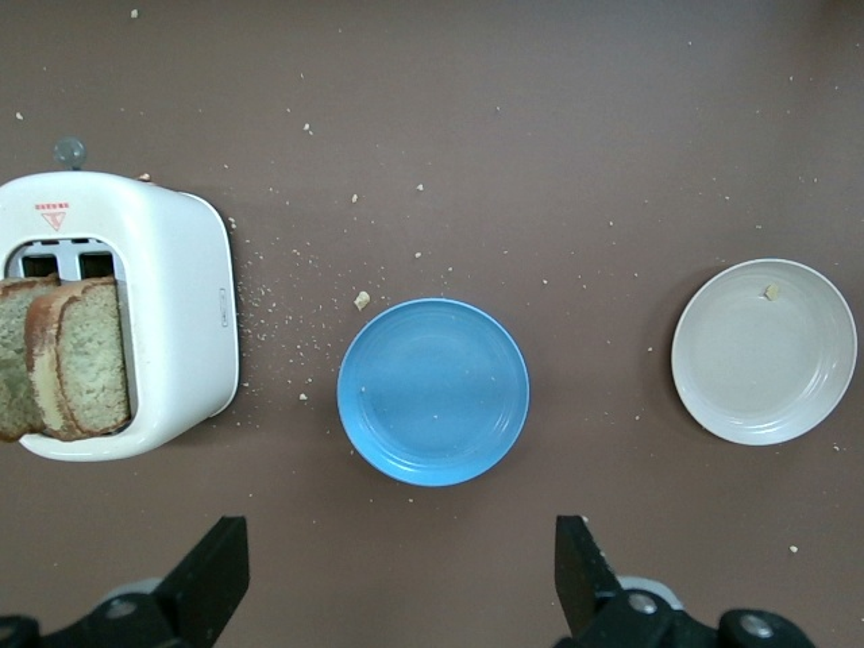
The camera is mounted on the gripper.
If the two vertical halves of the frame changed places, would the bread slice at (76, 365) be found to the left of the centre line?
no
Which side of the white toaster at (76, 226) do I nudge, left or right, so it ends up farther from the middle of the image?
right
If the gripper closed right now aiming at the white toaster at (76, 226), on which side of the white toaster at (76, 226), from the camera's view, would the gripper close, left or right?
right
